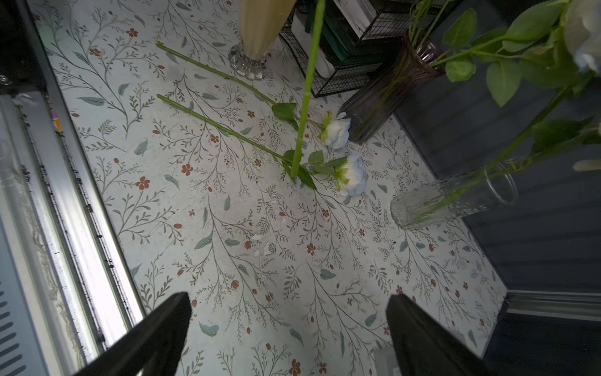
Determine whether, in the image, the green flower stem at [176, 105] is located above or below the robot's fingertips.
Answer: above
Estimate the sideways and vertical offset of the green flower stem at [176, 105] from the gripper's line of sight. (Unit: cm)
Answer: left by 20.3 centimeters / up by 3.9 centimeters
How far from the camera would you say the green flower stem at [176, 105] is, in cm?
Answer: approximately 36.6 centimeters
